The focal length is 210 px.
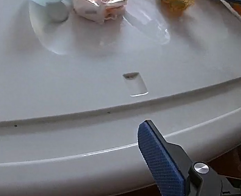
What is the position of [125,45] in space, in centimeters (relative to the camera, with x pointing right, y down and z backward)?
(0.7, -5.7, -23.1)

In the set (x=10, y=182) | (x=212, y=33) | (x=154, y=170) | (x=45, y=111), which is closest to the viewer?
(x=154, y=170)

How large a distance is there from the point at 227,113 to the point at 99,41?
0.162m

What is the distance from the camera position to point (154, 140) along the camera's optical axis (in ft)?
0.330

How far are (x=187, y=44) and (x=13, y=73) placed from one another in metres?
0.208

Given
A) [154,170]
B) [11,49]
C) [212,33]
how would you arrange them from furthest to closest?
[212,33] > [11,49] > [154,170]

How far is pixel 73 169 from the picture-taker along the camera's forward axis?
147 mm

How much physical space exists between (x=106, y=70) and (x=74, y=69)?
3.2 cm

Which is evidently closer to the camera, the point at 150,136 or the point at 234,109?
the point at 150,136

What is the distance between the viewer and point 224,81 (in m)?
0.235

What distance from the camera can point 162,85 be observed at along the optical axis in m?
0.211

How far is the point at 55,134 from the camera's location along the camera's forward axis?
0.533 ft

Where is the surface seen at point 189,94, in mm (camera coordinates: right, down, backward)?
(72, -2, -215)

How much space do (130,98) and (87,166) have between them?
0.074 meters

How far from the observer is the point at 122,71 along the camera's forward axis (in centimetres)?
21.0

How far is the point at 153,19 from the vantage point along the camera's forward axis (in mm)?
271

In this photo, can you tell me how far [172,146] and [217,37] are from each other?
0.246 m

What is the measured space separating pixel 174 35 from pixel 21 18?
7.58 inches

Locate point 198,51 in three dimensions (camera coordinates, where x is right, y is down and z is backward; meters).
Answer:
(0.101, -0.054, -0.254)

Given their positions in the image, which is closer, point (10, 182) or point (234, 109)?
point (10, 182)

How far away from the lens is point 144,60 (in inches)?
8.85

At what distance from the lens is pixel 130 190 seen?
0.554 ft

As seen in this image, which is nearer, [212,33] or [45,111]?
[45,111]
